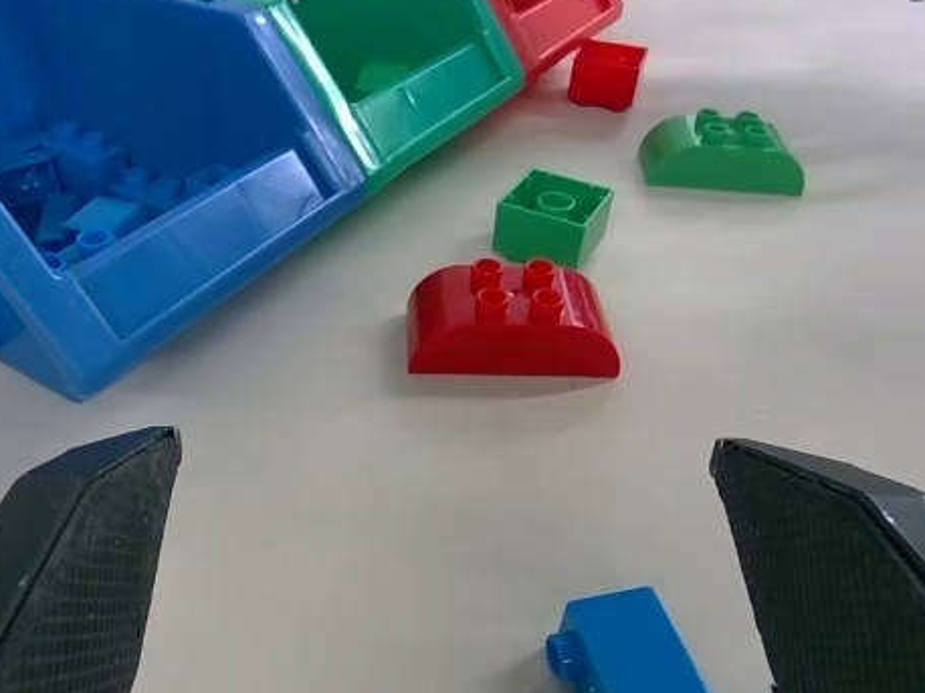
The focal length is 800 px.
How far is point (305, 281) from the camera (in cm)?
27.3
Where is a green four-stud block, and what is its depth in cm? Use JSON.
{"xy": [554, 215], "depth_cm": 27.5}
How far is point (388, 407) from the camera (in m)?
0.226
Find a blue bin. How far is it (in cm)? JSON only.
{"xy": [55, 154], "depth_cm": 29.6}
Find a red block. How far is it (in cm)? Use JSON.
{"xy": [485, 316], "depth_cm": 22.8}
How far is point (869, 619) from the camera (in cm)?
7.1
